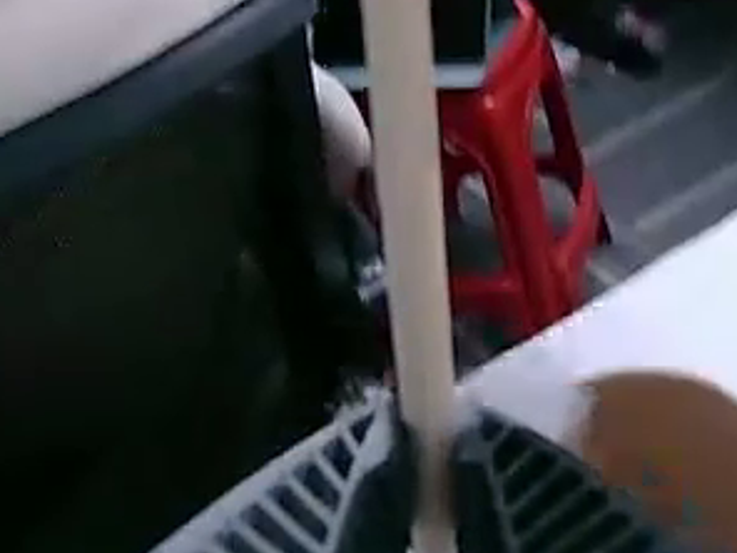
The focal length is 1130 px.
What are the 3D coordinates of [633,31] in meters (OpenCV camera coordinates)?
(0.451, -0.418, 1.881)

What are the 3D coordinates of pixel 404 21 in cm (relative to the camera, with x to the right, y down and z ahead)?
(0.3, -2.5, 11.0)

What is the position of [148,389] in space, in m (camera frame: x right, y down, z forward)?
(-0.121, 0.062, 0.644)

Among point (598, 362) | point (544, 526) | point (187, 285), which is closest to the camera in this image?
point (544, 526)

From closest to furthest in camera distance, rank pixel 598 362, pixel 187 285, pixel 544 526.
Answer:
pixel 544 526
pixel 598 362
pixel 187 285

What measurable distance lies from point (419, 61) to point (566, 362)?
0.376 meters

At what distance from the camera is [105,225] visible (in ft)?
1.879

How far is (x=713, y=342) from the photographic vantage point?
1.526 feet

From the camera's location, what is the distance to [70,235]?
56.2 cm

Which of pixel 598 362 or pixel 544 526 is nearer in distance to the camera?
pixel 544 526

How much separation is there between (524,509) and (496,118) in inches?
44.68

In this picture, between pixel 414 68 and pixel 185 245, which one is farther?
pixel 185 245

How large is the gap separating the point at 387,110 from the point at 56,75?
0.456m

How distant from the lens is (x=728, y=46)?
5.995 feet

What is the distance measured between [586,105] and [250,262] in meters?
1.219

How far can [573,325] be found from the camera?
0.488m

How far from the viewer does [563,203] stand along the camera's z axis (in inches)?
60.06

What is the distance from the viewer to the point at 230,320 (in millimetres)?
678

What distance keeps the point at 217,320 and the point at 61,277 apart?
0.386ft

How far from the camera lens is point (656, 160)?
5.463ft

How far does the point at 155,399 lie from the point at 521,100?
0.720 metres

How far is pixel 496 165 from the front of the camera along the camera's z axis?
123.8cm
